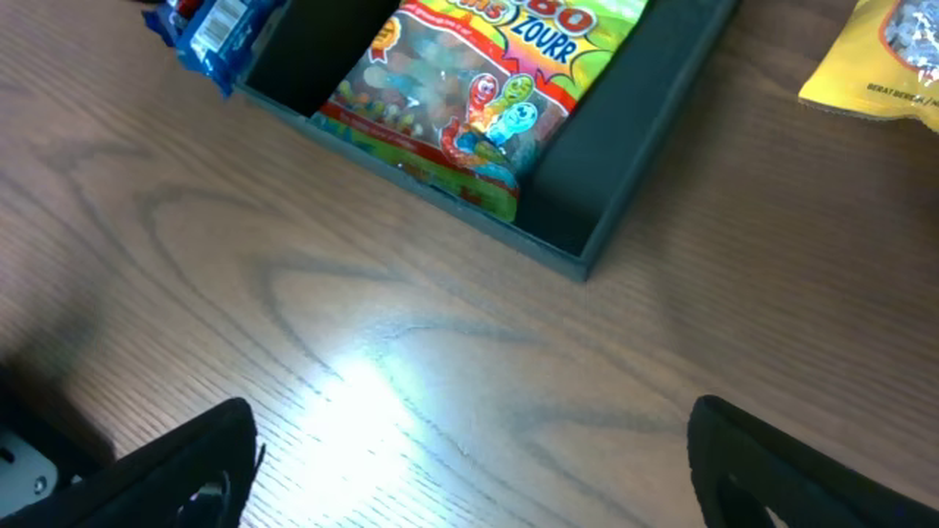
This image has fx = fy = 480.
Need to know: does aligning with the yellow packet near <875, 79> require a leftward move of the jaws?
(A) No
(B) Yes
A
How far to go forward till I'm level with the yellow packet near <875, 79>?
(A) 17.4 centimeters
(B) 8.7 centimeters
A
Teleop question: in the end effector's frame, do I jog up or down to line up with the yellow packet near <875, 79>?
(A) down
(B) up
B
